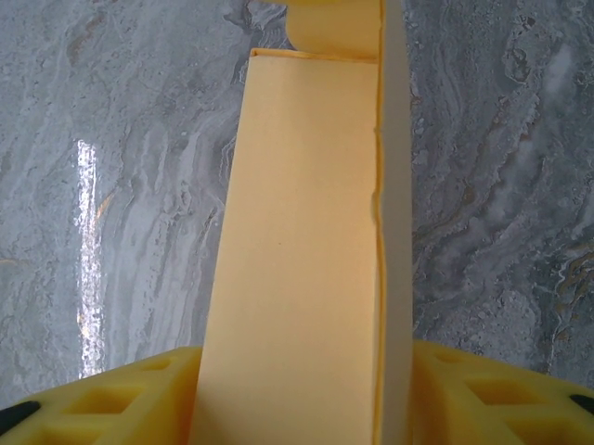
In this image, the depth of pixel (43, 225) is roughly 189 mm.
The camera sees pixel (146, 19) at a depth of 205 mm.
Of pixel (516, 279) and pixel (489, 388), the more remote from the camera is pixel (516, 279).
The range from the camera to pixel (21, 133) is 194 mm.
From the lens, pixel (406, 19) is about 214 mm away.
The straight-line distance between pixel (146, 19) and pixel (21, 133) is 93 mm.
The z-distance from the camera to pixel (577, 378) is 196 mm.
